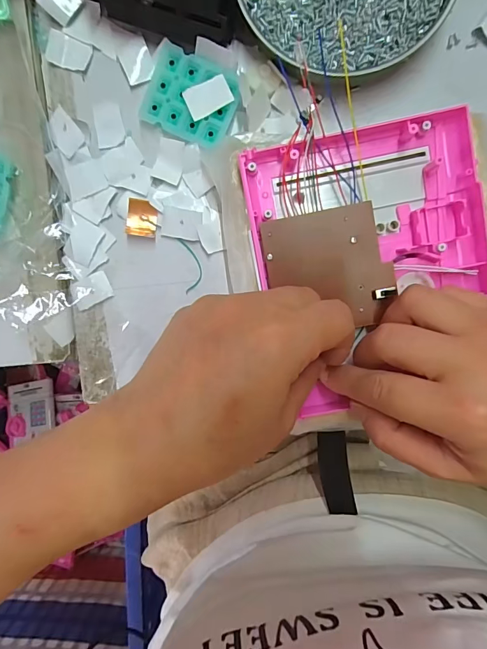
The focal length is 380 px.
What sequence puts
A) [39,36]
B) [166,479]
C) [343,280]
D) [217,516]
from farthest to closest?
[217,516]
[39,36]
[343,280]
[166,479]

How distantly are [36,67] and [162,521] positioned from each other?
39.6cm

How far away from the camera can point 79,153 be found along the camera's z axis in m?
0.264

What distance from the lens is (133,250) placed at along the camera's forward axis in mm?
277

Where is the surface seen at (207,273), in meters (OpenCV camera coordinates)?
(-0.026, -0.036, 0.276)

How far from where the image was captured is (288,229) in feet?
0.764

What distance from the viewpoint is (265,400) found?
6.21 inches

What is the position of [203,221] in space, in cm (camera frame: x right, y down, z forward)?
(-2.8, -7.1, 26.7)

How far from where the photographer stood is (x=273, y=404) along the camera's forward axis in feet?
0.529

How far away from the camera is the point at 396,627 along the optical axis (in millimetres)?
169

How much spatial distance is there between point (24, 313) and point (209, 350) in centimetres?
17.9

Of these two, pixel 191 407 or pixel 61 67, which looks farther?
pixel 61 67

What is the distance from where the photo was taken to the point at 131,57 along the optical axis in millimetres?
261

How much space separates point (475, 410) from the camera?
0.546 feet

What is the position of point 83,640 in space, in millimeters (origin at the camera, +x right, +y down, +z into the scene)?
(-206, 406, 494)

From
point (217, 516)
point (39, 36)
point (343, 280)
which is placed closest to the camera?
point (343, 280)

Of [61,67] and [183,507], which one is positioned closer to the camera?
[61,67]

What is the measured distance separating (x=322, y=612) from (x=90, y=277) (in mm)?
246

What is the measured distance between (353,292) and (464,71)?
17.0 centimetres

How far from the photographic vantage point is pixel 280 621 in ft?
0.618

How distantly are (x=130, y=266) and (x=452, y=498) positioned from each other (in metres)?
0.312

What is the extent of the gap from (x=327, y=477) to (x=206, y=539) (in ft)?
0.399

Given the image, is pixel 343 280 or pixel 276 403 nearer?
pixel 276 403
